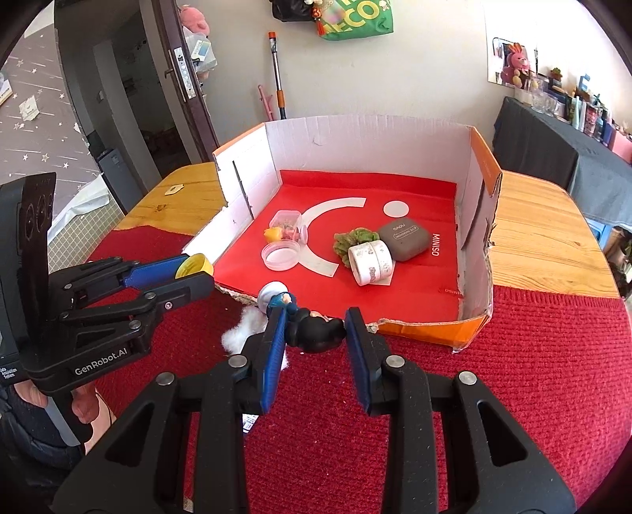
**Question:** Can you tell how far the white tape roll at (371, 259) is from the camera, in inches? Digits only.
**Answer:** 7.9

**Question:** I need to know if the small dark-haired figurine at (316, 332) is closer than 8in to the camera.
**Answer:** Yes.

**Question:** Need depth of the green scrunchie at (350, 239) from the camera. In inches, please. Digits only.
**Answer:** 9.1

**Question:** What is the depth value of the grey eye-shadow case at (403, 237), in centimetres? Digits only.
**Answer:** 23.0

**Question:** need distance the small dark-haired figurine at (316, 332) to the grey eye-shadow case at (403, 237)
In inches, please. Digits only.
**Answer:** 6.2

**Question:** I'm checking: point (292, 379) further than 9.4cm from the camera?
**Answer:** Yes.

